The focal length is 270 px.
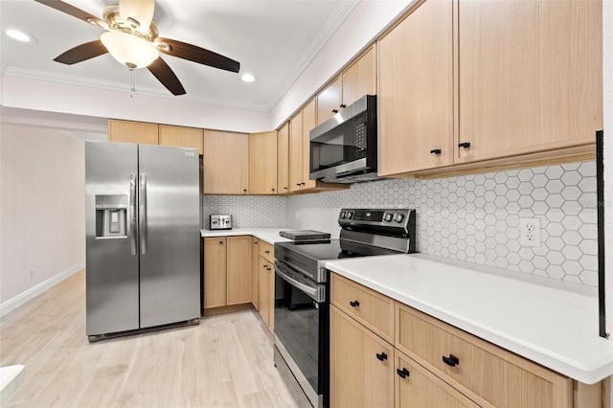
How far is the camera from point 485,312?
0.74 metres

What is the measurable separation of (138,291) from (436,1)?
3.09 m

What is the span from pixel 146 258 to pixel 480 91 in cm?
284

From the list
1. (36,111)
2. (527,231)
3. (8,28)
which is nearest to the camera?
(527,231)

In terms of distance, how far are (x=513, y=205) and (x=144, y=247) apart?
9.27 ft

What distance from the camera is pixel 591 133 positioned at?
2.42 feet

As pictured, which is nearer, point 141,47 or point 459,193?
point 459,193

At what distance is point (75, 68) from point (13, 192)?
1.92 metres

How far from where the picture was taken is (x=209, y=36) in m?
2.21

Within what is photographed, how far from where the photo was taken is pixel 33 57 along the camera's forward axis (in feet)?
8.07

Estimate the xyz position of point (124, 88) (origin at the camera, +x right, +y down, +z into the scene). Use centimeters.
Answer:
(-199, -126, 300)

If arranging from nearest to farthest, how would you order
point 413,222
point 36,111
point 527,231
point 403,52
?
point 527,231, point 403,52, point 413,222, point 36,111

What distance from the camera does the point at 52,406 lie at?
167 centimetres

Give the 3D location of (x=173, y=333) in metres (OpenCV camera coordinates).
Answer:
(-1.28, 1.25, 2.64)

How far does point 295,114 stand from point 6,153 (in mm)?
3430

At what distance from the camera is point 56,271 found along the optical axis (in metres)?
4.24

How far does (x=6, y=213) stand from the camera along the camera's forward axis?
323 cm

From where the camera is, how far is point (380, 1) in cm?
152

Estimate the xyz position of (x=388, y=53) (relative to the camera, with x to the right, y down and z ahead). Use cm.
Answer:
(44, -82, 149)

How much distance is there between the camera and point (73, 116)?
2.95 meters

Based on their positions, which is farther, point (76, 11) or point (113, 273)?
point (113, 273)

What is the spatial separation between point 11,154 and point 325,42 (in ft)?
12.8

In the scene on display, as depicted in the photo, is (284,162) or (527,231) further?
(284,162)
